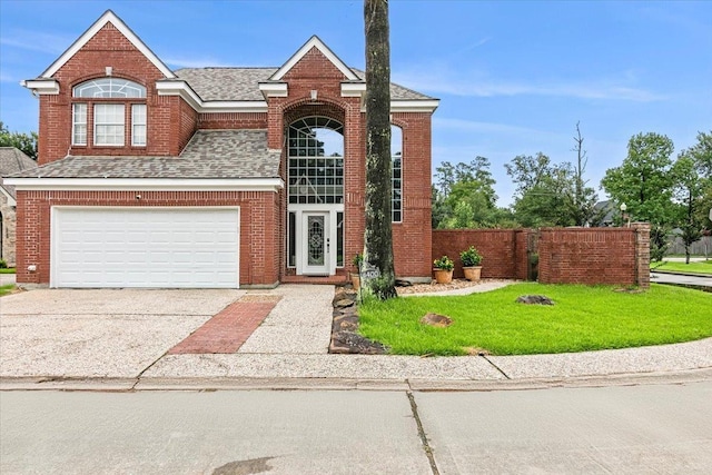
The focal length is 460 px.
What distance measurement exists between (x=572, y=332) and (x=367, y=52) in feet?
22.2

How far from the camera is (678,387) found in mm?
5348

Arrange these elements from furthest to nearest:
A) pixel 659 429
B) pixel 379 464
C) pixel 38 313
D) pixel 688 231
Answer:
pixel 688 231 → pixel 38 313 → pixel 659 429 → pixel 379 464

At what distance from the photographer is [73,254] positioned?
13.8 m

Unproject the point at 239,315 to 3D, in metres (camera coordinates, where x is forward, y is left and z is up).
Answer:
(9.57, 2.39, -1.60)

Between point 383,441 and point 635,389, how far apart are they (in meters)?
3.24

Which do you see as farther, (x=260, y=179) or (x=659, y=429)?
(x=260, y=179)

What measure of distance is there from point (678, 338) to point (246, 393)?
6893 mm

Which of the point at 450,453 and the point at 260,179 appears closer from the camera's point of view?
the point at 450,453

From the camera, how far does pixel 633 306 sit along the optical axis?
34.1ft

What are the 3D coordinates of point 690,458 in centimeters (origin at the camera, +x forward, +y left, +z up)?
(354, -255, -169)

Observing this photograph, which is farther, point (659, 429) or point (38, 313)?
point (38, 313)

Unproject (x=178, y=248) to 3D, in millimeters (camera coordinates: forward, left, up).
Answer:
(13945, 5322, -334)

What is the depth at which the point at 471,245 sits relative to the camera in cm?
1730

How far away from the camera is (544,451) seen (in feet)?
12.0

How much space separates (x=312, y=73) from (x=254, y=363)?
1142 cm

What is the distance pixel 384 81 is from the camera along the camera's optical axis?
976 cm

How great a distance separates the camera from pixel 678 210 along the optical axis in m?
46.3

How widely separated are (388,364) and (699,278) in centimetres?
2300

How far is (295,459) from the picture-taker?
3533 millimetres

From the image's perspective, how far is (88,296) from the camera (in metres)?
12.2

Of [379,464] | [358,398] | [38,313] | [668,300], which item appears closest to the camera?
[379,464]

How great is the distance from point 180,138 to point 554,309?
12.5 m
